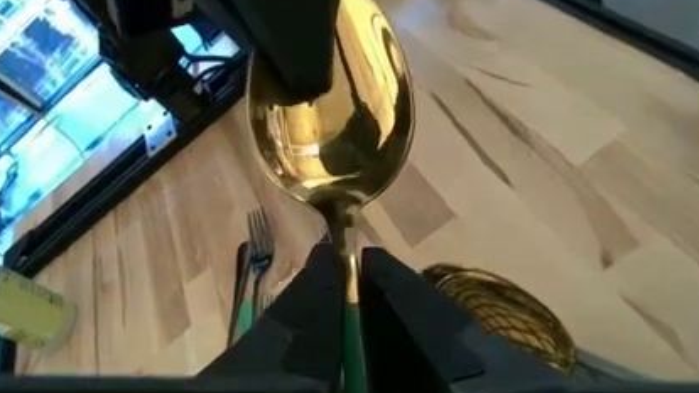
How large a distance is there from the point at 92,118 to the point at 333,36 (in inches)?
121.97

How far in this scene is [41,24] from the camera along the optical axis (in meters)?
2.920

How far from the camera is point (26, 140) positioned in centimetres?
322.6

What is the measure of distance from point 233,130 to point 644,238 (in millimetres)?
479

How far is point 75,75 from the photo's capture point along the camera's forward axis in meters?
3.158

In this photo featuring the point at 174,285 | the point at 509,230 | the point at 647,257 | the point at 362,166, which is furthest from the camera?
the point at 174,285

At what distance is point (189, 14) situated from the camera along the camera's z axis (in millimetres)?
233

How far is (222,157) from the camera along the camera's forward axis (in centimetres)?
66.7

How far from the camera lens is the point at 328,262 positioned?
3.84 inches

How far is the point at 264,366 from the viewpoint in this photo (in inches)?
2.43

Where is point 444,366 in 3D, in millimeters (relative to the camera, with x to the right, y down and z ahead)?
(11, 19, 63)

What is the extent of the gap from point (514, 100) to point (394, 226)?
149 millimetres

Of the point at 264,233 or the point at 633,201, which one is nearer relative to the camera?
the point at 633,201

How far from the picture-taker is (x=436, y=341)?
0.070 meters

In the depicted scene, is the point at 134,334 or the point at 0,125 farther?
the point at 0,125

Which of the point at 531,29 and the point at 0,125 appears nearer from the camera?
the point at 531,29

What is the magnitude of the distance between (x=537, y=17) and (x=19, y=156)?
344.3cm

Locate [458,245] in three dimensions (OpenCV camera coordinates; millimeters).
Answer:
(82, 37, 428)

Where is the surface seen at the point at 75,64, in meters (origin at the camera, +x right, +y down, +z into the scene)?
(-1.654, -0.794, 3.127)

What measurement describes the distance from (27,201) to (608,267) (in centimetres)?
304.6

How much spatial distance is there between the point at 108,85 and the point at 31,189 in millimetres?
726

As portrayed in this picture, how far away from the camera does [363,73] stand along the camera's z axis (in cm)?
14.5

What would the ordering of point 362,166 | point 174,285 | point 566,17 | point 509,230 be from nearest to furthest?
point 362,166 → point 509,230 → point 566,17 → point 174,285
